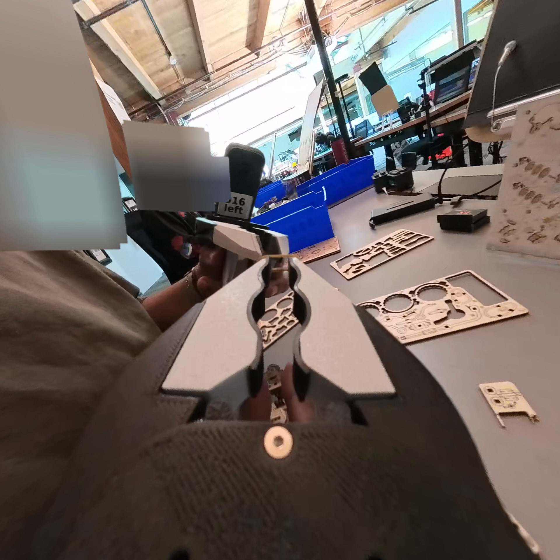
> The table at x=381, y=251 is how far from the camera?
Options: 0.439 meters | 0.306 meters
0.439 meters
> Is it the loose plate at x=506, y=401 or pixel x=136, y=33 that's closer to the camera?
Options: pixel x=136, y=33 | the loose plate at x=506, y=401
the loose plate at x=506, y=401
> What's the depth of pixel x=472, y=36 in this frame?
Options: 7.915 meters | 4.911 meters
4.911 meters
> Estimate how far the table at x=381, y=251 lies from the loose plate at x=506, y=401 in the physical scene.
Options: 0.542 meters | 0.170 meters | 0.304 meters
0.304 meters
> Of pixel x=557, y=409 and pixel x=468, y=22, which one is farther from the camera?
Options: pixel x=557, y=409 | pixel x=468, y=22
pixel x=468, y=22
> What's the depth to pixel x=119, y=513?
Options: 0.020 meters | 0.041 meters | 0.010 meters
0.041 meters
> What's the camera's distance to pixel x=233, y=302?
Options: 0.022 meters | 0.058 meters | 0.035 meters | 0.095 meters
0.095 meters
